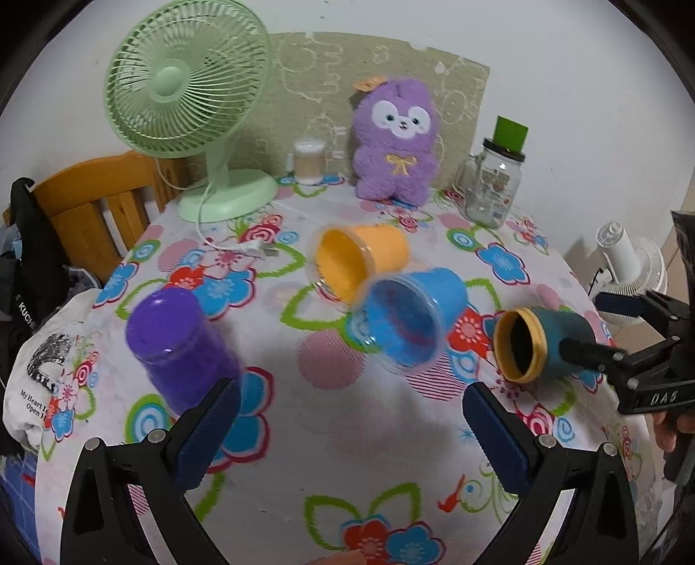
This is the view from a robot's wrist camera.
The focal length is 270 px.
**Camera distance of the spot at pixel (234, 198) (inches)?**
~13.8 in

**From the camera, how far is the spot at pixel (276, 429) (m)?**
~0.170 m

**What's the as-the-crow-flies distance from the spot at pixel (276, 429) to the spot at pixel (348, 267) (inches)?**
~6.2 in

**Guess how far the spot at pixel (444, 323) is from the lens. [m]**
~0.170 m

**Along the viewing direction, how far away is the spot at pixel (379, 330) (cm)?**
~22.3 cm

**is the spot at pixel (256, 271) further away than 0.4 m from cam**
no

